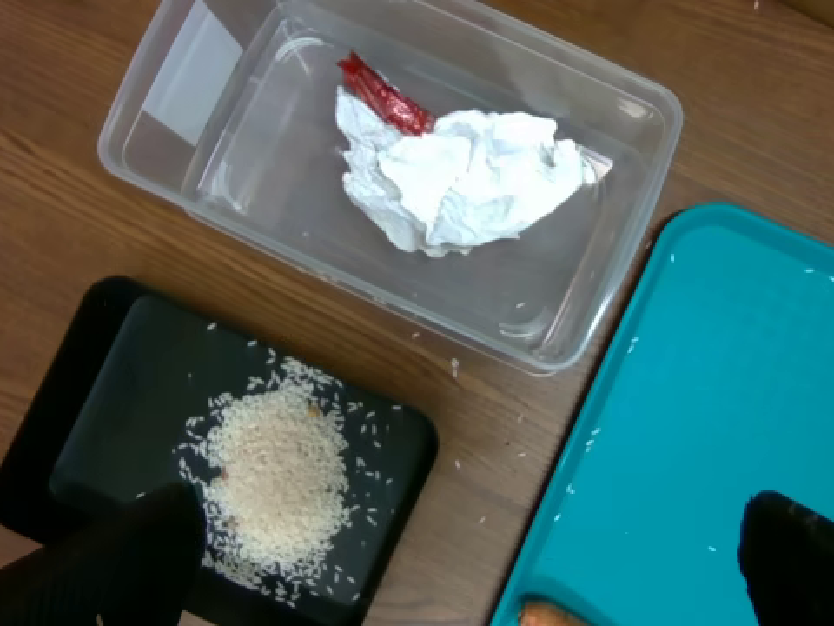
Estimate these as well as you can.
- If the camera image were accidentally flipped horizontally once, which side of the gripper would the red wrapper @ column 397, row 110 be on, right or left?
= right
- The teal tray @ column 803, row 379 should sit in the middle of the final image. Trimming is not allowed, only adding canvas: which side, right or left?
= right
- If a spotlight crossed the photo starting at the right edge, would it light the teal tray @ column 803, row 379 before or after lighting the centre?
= before
